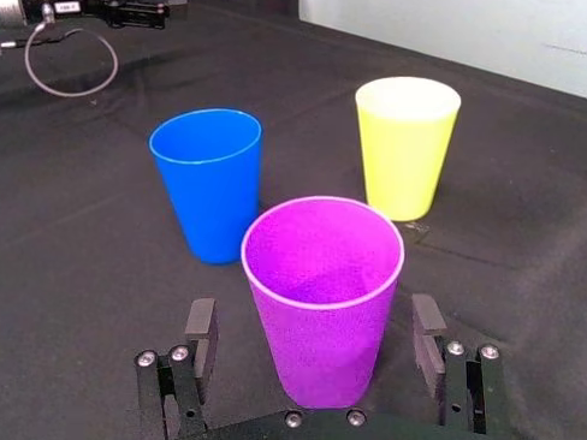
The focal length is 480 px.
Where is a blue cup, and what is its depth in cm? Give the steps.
Location: (207, 149)
Edge pixels: (171, 202), (259, 167)
Size in the image = sqrt((259 - 171)**2 + (202 - 167)**2) = 95 px
Actual size ~ 5.5 cm
Distance = focal length * actual size / size in the image = 480 * 5.5 / 95 = 27.8 cm
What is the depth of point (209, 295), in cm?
27.5
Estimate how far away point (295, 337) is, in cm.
17.3
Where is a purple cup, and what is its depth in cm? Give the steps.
Location: (321, 257)
Edge pixels: (305, 198), (366, 388)
Size in the image = sqrt((366 - 305)**2 + (388 - 198)**2) = 200 px
Actual size ~ 8.9 cm
Distance = focal length * actual size / size in the image = 480 * 8.9 / 200 = 21.4 cm
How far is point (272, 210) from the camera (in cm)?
20.2
